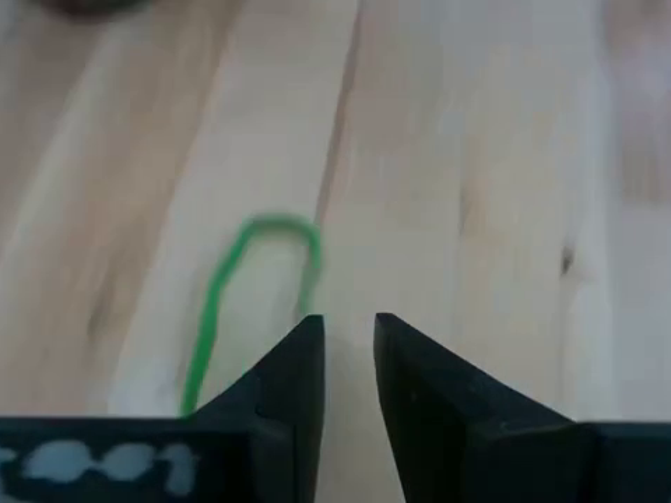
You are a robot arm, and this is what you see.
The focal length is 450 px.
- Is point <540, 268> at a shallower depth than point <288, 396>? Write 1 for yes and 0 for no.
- 0
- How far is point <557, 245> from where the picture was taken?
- 13.9 centimetres, roughly.
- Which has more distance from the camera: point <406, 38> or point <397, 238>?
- Point <406, 38>, it's more distant.
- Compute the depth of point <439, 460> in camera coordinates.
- It's 6.8 centimetres away.
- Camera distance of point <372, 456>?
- Looks like 11.2 centimetres.
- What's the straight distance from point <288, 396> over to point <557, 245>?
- Looks like 10.5 centimetres.
